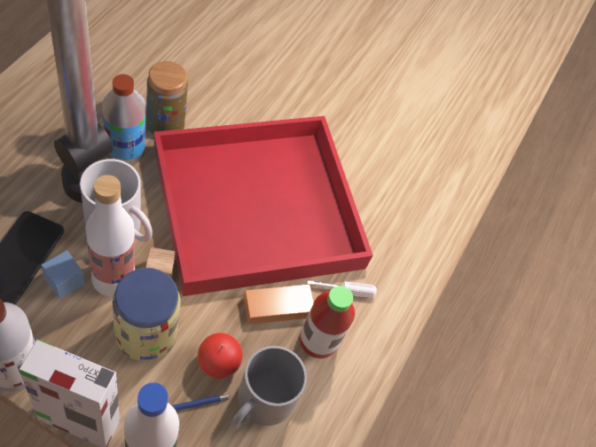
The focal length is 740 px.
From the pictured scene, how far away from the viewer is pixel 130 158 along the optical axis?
1131mm

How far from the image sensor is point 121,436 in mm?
930

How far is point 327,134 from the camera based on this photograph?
1.195 metres

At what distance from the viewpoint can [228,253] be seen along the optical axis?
3.585 ft

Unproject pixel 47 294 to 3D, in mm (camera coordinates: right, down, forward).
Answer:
(-346, 99, 1010)

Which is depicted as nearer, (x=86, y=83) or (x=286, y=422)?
(x=86, y=83)

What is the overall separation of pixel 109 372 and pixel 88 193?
0.340m

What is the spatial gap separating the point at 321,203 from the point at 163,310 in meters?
0.363

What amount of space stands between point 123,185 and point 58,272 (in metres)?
0.161

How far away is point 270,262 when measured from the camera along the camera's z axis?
109.8cm

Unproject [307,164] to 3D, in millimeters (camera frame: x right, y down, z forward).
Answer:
(15, -96, 1205)

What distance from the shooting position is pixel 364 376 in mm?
1033

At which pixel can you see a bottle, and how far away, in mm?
(1, 341), 824 mm

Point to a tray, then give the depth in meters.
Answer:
(258, 204), 1.148 meters

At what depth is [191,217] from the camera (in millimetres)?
1113

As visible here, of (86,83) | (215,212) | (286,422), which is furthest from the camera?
(215,212)

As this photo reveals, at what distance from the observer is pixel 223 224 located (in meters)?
1.117

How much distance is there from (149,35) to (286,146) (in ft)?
1.071

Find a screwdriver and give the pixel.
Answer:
[353,286]

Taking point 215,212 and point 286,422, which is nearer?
point 286,422
